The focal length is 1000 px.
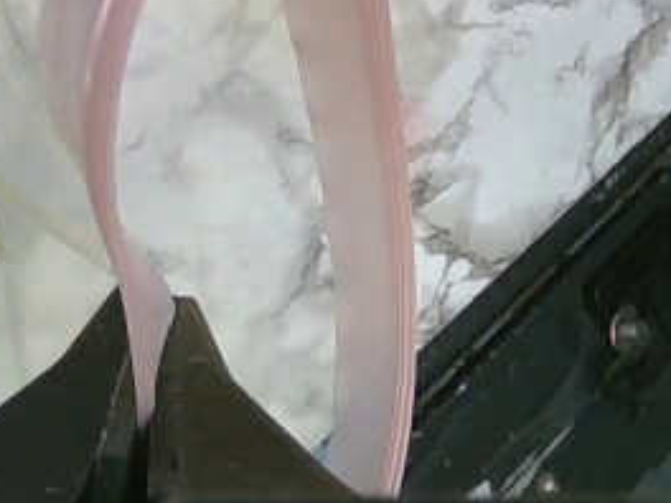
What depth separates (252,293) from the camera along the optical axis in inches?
17.03

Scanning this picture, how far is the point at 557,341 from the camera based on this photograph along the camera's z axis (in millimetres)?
547

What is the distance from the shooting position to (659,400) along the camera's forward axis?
591 mm

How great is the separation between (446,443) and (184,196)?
0.18 m

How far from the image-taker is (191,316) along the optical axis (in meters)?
0.13

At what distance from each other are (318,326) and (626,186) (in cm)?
22.6

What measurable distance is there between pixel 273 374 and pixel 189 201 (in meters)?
0.09

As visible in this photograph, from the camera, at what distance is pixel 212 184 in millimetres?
421

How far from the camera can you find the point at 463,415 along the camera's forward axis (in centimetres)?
50.8

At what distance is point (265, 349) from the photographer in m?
0.44

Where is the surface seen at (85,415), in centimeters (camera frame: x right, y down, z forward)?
(-2.4, 1.6, 9.3)

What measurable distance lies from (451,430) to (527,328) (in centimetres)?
7.1

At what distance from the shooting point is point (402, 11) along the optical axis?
0.49m

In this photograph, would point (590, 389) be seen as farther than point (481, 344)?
Yes

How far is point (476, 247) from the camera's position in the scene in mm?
515

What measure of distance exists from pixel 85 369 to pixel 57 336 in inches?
11.08

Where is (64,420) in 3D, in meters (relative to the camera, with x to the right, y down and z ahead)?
(-0.025, 0.016, 0.091)

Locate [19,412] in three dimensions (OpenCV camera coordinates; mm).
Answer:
(-30, 15, 93)

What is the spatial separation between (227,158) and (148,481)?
0.35 meters
